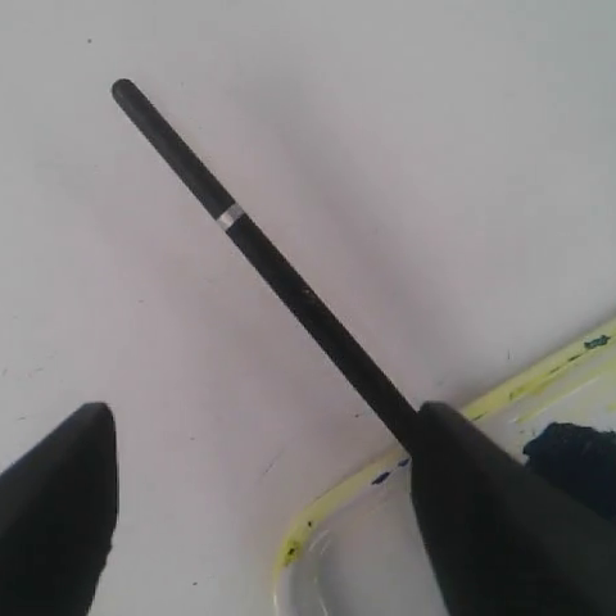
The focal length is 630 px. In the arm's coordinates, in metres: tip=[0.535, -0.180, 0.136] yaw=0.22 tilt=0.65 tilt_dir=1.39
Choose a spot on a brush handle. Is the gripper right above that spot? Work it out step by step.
Brush handle: pixel (282, 279)
Where the gripper would land: (170, 438)
Error right in the image: about 0.030 m
Error up in the image: about 0.052 m
Image right, in the arm's axes = (cos(yaw), sin(yaw)) = (cos(0.22), sin(0.22)) = (0.976, 0.218)
Image up, in the arm's axes = (-sin(yaw), cos(yaw)) = (-0.218, 0.976)
Move = error right * image right + error up * image up = 0.030 * (0.976, 0.218) + 0.052 * (-0.218, 0.976) = (0.018, 0.057) m
Goal = tip + move = (0.535, -0.180) + (0.018, 0.057) = (0.553, -0.123) m
Distance to move = sqrt(0.018^2 + 0.057^2) = 0.060 m
Lined up (within 0.02 m)? 0.060 >= 0.02, so no
